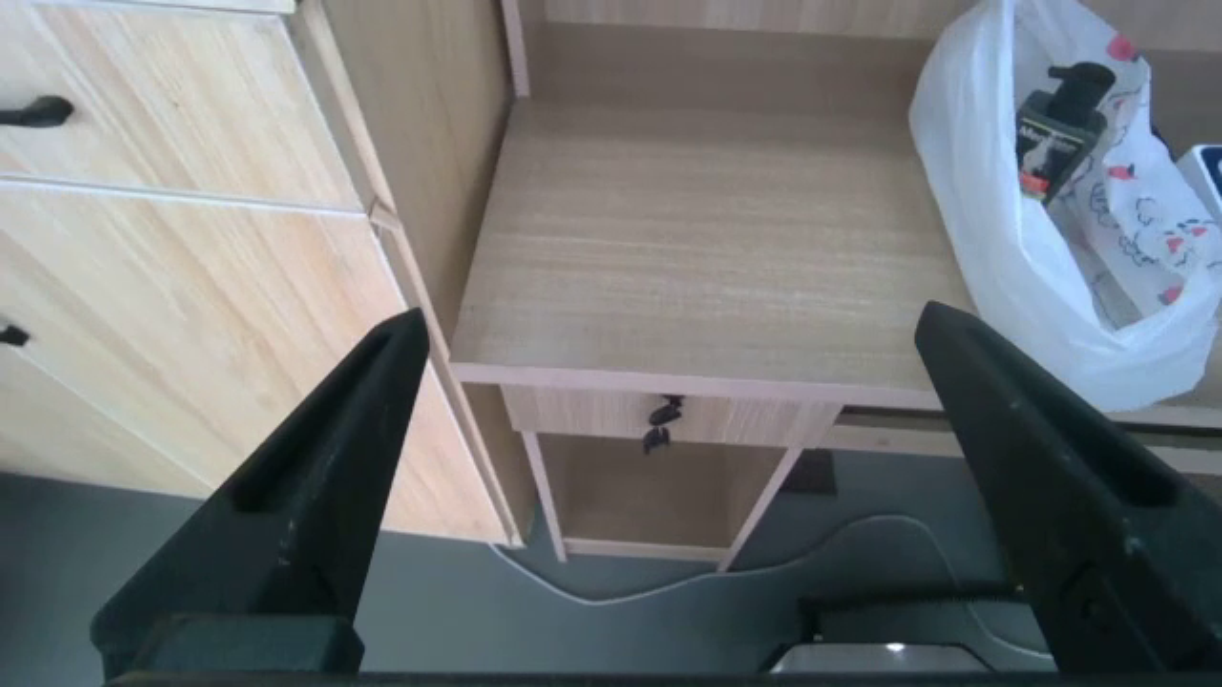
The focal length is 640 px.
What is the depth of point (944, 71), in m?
0.54
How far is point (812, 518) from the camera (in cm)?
114.5
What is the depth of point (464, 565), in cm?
109.9
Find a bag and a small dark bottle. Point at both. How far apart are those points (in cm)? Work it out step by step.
Bag: pixel (1127, 210), depth ≈ 48.3 cm
Small dark bottle: pixel (1062, 124), depth ≈ 49.2 cm
Gap in the image plane ≈ 8.2 cm
Depth gap = 49.2 - 48.3 = 0.9 cm
Distance = √(gap in the image plane² + depth gap²) = √(8.2² + 0.9²) = 8.2 cm
